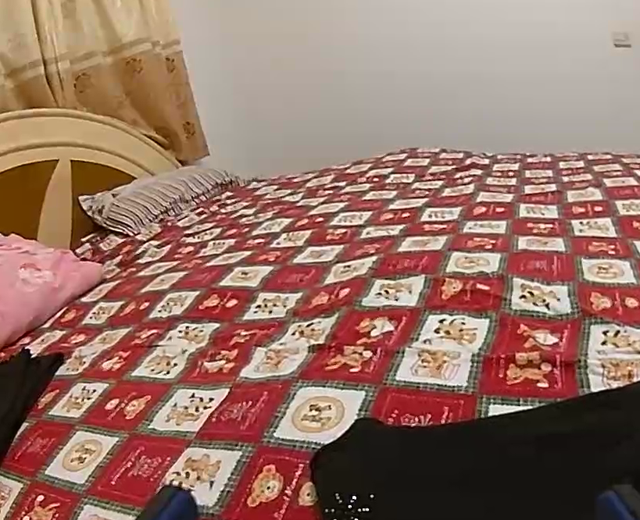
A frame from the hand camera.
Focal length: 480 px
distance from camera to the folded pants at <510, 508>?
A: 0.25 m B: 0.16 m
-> A
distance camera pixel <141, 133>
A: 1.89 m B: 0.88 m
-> A
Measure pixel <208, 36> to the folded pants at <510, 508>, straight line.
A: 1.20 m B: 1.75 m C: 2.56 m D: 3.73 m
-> C
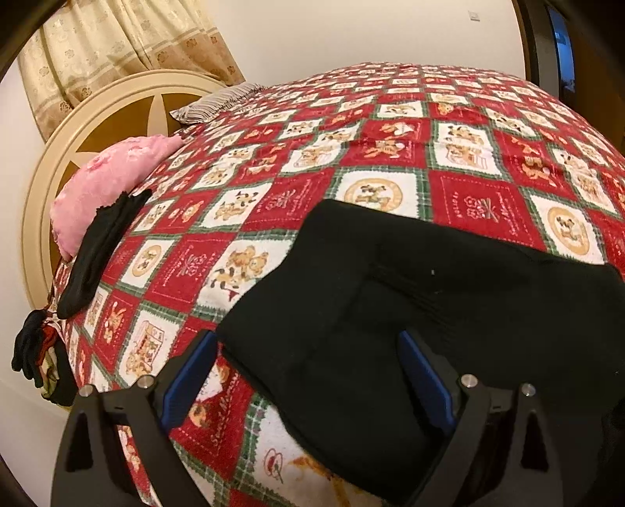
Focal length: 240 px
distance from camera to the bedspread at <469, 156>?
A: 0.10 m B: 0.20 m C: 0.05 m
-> B
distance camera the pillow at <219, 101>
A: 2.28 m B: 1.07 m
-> B
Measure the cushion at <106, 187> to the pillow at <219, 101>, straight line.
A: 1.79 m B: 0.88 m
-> B
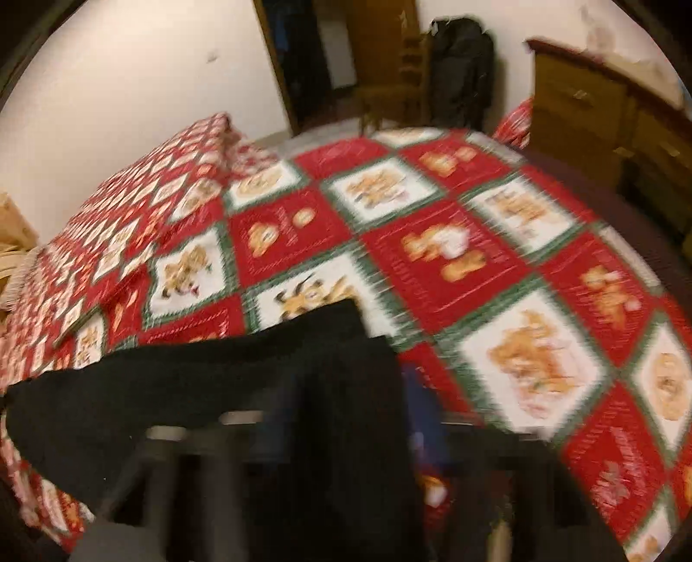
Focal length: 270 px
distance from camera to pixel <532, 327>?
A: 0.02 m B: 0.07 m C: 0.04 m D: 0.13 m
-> D
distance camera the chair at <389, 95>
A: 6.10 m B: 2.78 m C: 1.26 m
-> C
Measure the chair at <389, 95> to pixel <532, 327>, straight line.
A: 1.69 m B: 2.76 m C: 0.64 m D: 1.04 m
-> A
